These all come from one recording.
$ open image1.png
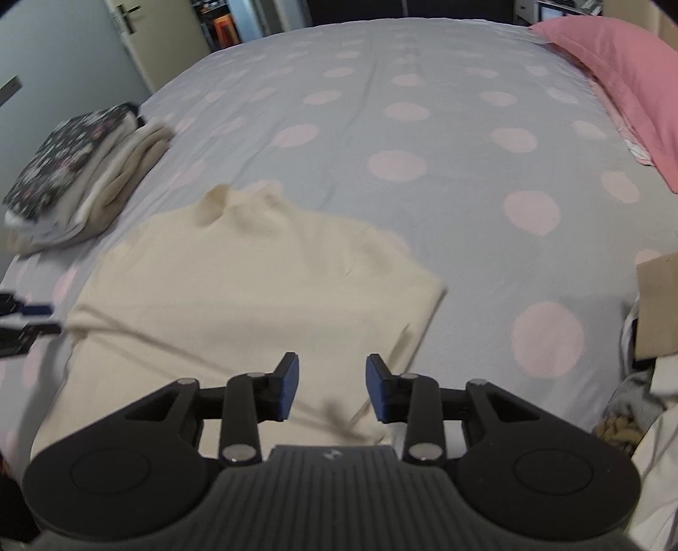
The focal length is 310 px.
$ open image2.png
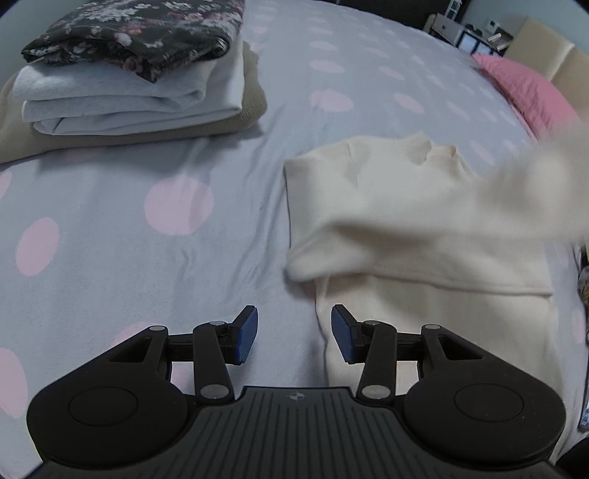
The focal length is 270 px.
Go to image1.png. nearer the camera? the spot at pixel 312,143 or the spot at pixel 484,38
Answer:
the spot at pixel 312,143
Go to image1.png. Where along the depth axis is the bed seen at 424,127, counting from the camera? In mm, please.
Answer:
414 millimeters
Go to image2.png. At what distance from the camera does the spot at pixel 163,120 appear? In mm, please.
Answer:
248 millimeters
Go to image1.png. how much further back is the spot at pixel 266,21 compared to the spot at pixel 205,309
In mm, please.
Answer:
2383 millimeters
